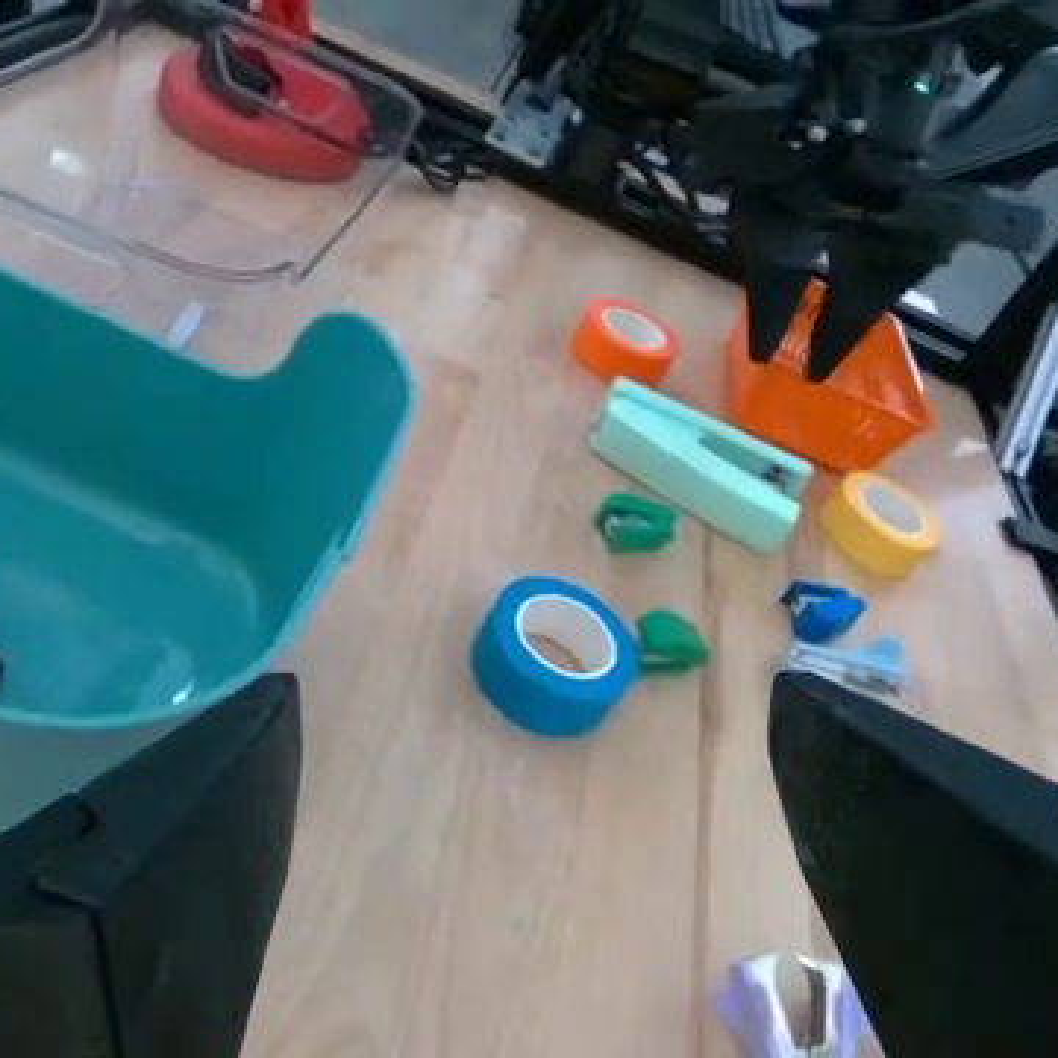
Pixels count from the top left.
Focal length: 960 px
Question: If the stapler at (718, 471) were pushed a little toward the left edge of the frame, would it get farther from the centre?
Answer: No

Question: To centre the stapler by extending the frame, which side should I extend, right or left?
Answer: Right

